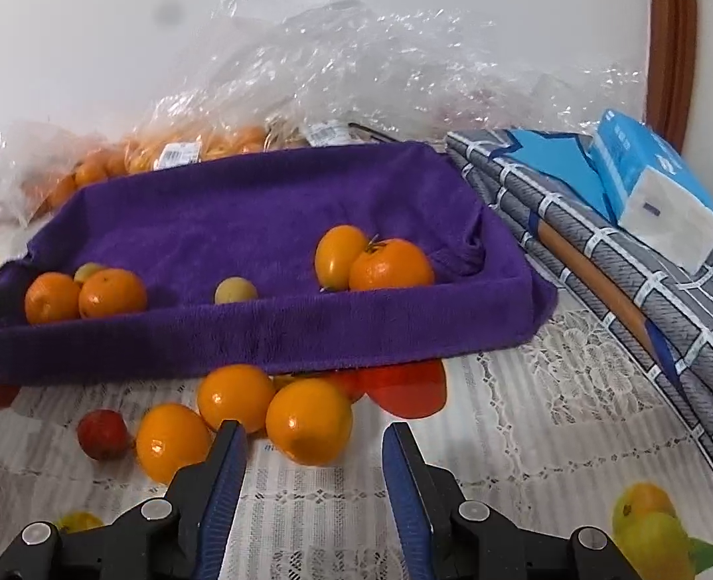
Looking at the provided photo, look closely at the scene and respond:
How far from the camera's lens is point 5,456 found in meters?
0.14

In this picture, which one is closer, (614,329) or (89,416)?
(89,416)

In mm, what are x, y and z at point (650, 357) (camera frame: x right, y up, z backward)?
(164, -32, -180)

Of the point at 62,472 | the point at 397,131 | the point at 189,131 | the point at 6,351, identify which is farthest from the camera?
the point at 189,131

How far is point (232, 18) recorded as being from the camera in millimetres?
394

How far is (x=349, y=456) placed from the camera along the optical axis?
0.16 m

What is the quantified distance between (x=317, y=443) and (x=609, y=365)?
6.46 inches

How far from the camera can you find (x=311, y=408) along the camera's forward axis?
0.15m

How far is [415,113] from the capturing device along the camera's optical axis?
0.40 m

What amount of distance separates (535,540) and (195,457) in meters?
0.12

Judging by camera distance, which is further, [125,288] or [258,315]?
[125,288]

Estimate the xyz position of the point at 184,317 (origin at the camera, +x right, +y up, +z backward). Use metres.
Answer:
(-0.078, -0.011, -0.173)

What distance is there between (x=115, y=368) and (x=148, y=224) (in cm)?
17.4

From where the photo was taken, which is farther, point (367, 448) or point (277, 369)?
point (277, 369)

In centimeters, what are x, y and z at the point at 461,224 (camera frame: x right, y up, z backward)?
(6.6, 4.2, -25.0)

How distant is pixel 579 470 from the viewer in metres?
0.15

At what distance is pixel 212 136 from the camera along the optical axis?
1.265 ft

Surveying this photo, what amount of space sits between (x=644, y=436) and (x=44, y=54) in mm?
721

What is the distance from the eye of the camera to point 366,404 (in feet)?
0.59

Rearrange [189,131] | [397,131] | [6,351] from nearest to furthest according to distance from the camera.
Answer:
[6,351], [397,131], [189,131]

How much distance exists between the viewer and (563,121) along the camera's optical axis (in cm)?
42.1

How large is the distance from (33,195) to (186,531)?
1.344ft

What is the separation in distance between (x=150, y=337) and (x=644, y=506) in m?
0.24
